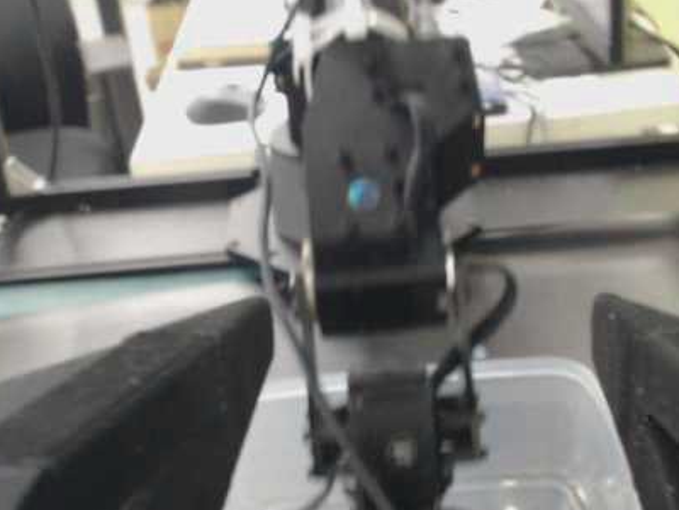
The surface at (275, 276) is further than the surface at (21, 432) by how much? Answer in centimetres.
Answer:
61.0 centimetres
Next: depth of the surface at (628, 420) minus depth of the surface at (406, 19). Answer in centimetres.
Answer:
-35.7 centimetres
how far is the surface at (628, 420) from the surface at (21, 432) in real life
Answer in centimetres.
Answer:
7.5 centimetres
